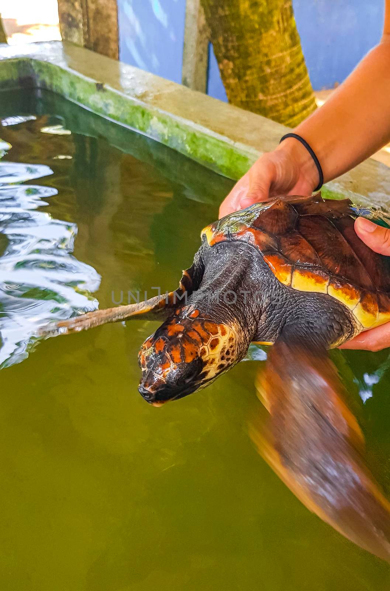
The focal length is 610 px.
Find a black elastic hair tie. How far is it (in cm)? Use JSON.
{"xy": [311, 155], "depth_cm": 62.2}
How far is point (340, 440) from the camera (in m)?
0.428
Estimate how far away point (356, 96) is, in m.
0.612
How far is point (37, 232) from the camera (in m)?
0.692
